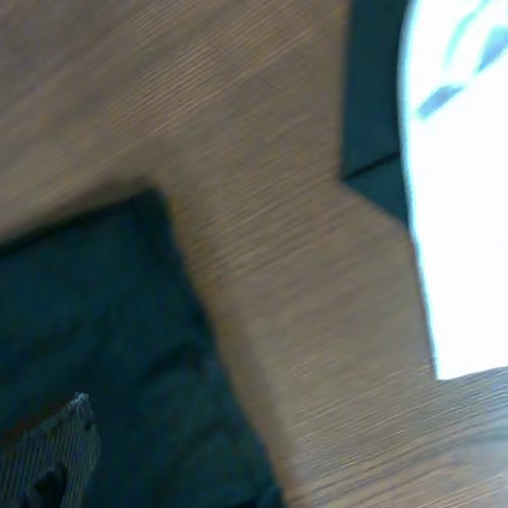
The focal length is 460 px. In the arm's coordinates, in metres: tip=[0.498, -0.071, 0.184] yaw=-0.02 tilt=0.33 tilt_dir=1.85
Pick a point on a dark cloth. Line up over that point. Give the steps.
Dark cloth: at (62, 316)
Spot straight below the gripper: (340, 274)
Offset right in the image ≈ -0.185 m
Offset up in the image ≈ -0.034 m
Image right, in the arm's axes = (cos(yaw), sin(yaw)) = (cos(-0.02), sin(-0.02)) = (1.000, -0.020)
Image up, in the arm's axes = (-sin(yaw), cos(yaw)) = (0.020, 1.000)
Move = offset right · image right + offset up · image up = -0.185 · (1.000, -0.020) + (-0.034) · (0.020, 1.000) = (-0.186, -0.030) m
New position = tip + move = (0.498, -0.071) + (-0.186, -0.030) = (0.312, -0.101) m
Length of the move = √((-0.186)² + (-0.030)²) = 0.188 m
Lined up to begin with (within 0.02 m)? 0.188 ≥ 0.02, so no
